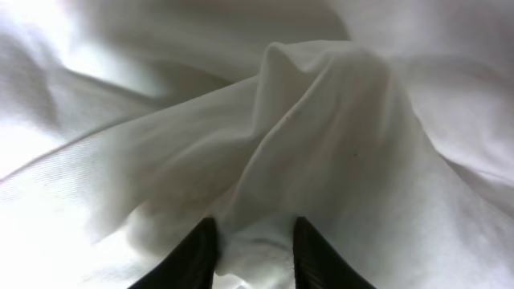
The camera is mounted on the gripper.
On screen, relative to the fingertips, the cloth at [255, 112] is higher.
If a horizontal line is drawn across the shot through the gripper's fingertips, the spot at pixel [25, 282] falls below it.
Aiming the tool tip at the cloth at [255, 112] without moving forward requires 0 millimetres right and 36 millimetres up.
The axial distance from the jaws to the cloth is 36 millimetres.
